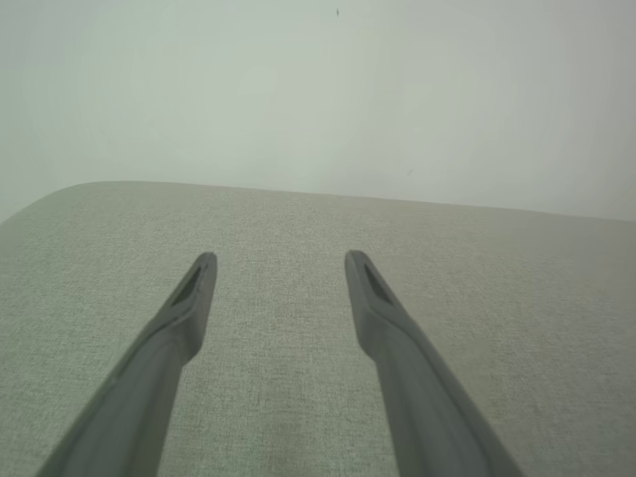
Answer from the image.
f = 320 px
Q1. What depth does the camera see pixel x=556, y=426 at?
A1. ~20.5 cm

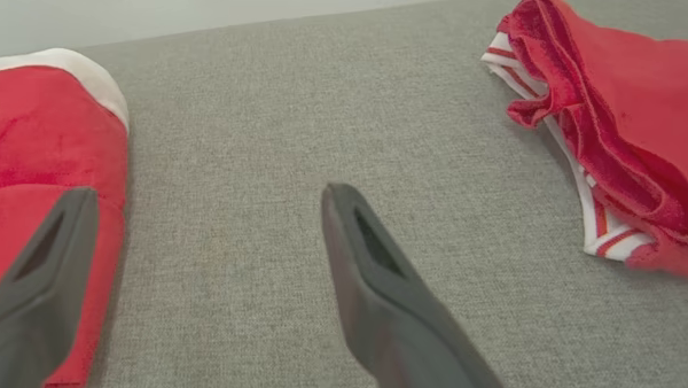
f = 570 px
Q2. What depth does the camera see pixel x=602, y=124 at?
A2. ~24.6 cm

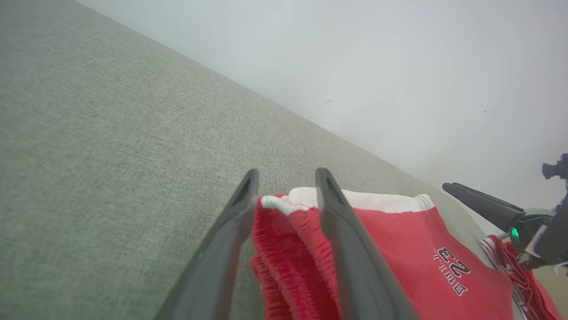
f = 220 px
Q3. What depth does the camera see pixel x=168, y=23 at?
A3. ~37.1 cm

